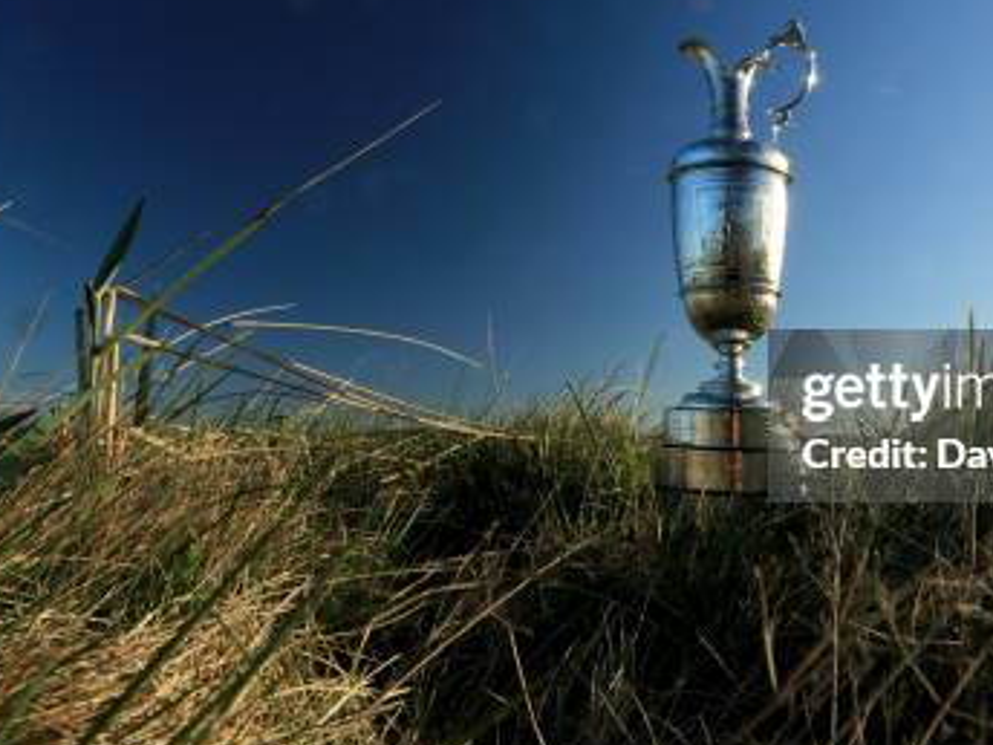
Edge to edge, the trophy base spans 12 cm.
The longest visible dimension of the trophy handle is 14 cm.
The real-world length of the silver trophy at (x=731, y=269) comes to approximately 49 cm.
